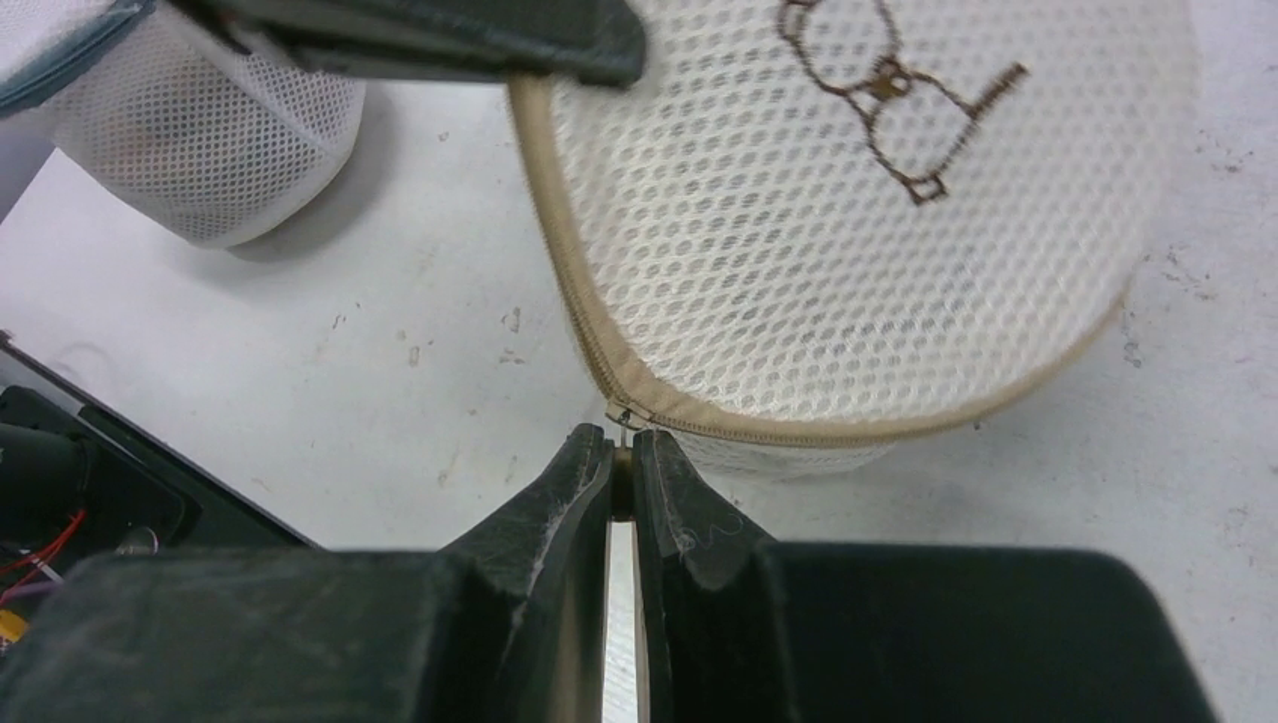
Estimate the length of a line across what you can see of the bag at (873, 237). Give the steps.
Physical size ~ 13.3 cm
Endpoints: (546, 237), (1144, 237)
Apparent size = 1144 - 546 = 598 px
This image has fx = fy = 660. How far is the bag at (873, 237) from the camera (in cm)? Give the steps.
Distance = focal length * physical size / apparent size = 660 * 13.3 / 598 = 14.7 cm
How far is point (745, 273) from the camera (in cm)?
14.4
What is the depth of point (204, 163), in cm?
34.2
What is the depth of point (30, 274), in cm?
48.5
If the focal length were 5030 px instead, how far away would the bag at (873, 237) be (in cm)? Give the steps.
Distance = focal length * physical size / apparent size = 5030 * 13.3 / 598 = 111.9 cm
